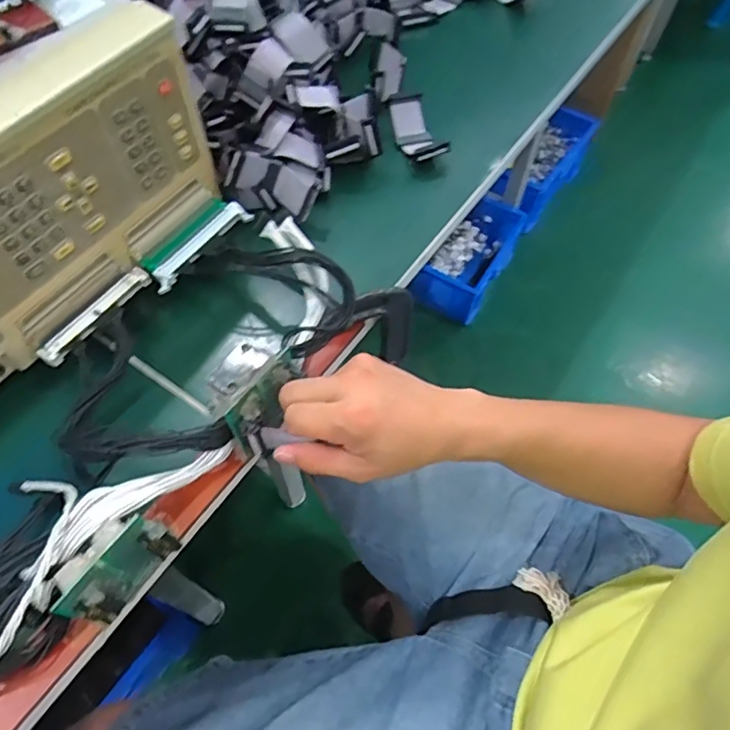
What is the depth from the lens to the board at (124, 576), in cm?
34.0
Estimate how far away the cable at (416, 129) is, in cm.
58.8
